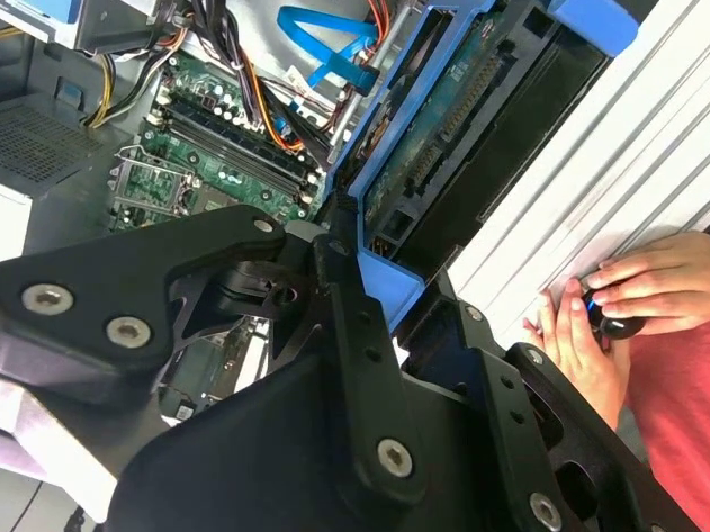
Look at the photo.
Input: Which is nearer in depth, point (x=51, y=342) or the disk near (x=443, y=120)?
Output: Point (x=51, y=342).
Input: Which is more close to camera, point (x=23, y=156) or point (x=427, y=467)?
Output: Point (x=427, y=467).
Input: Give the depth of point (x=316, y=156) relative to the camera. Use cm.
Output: Approx. 34.9 cm.
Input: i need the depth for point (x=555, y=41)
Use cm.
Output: Approx. 9.8 cm.
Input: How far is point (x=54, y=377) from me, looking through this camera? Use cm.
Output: Approx. 6.3 cm.
